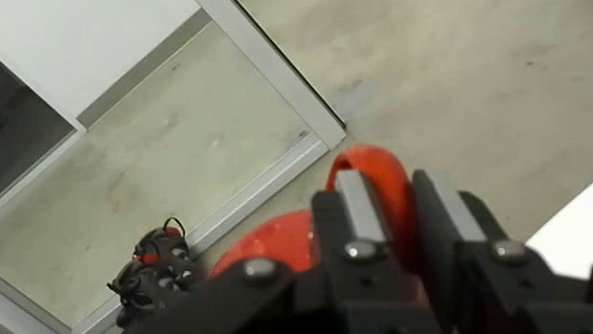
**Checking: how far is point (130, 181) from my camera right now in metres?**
2.96 m

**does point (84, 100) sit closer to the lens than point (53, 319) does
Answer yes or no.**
No

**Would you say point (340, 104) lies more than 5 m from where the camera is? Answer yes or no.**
No

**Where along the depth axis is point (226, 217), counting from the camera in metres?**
2.25 m

